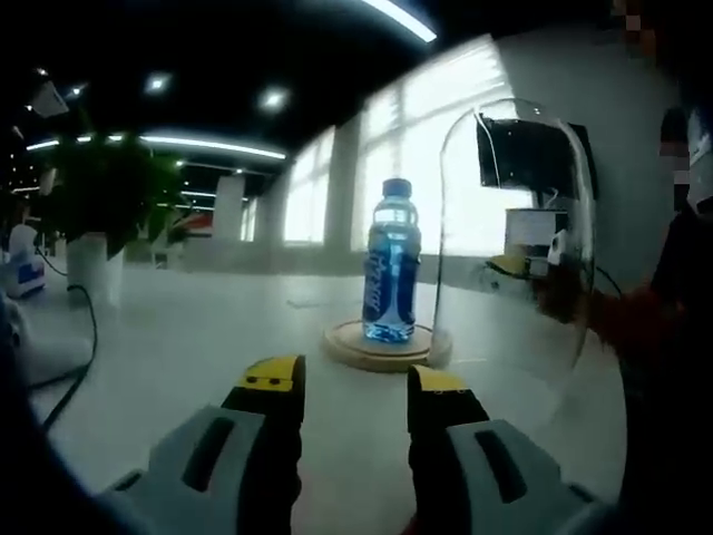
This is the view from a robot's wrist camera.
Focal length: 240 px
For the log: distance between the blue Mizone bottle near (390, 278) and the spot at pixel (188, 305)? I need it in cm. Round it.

41 cm

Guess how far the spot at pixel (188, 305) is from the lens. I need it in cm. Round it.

38 cm

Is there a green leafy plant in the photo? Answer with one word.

Yes

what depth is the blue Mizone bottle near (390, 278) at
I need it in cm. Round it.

28 cm

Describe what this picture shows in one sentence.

A two-fingered gripper with yellow tips points at a blue drink bottle on a round wooden base, beside a clear glass dome on a white table in a room with bright windows.

